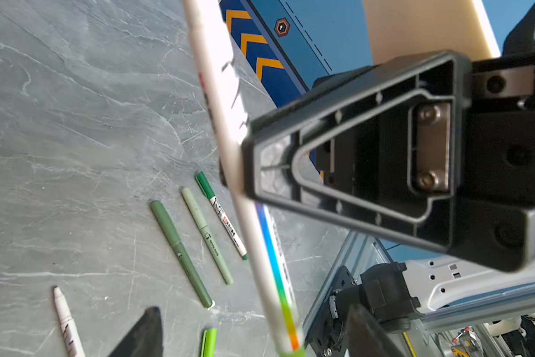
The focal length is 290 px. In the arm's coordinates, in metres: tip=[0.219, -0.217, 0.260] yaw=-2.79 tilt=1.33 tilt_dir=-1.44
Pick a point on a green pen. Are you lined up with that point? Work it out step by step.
Green pen: at (157, 207)
Spot straight below the gripper: (253, 324)
Error right in the image ≈ 0.048 m (measured parallel to the ground, though from here the point appears left of the landing spot)
Error up in the image ≈ 0.186 m
Image right, in the arm's axes = (cos(yaw), sin(yaw)) = (cos(-2.79), sin(-2.79)) = (-0.939, -0.344)
Image up, in the arm's axes = (-sin(yaw), cos(yaw)) = (0.344, -0.939)
Move = error right · image right + error up · image up = 0.048 · (-0.939, -0.344) + 0.186 · (0.344, -0.939) = (0.019, -0.191) m
Goal = tip + move = (0.219, -0.217) + (0.019, -0.191) = (0.238, -0.408) m
Length of the move = √(0.019² + (-0.191)²) = 0.192 m
Lined up (within 0.02 m)? 0.192 ≥ 0.02, so no
